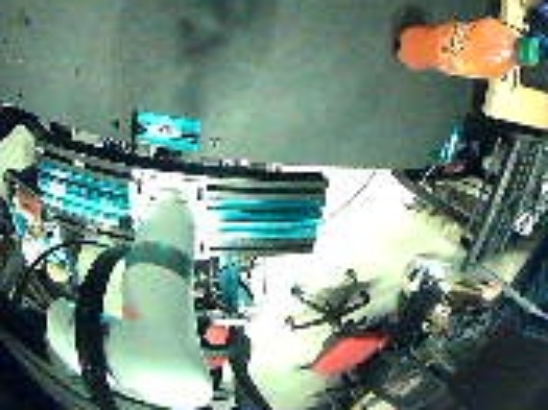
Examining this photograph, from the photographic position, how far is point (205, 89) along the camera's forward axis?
28.9 cm

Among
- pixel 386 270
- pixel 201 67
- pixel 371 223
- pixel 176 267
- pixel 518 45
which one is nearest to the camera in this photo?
pixel 518 45

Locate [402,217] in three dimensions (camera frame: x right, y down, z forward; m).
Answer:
(0.909, 0.156, 1.686)

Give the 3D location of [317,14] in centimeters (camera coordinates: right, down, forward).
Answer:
(4.9, -25.2, 24.8)

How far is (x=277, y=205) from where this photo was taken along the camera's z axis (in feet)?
1.724

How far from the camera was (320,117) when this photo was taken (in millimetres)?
330

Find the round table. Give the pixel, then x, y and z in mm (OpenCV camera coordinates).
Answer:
(270, 57), at (-13, -186, 276)

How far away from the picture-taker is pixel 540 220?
71.6 cm

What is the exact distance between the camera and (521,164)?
48.4 centimetres

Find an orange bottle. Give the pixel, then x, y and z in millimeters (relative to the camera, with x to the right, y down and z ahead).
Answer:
[458, 48], at (205, -155, 170)

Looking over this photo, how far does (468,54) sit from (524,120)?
0.642m

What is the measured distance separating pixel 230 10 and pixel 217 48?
5.2 cm

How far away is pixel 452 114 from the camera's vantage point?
0.373 metres

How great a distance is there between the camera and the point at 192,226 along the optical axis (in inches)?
18.13

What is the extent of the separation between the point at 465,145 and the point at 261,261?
152.3 centimetres

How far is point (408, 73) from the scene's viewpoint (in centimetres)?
31.1

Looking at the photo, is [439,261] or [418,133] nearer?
[418,133]

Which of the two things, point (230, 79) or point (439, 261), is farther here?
point (439, 261)

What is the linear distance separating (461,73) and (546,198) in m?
1.124
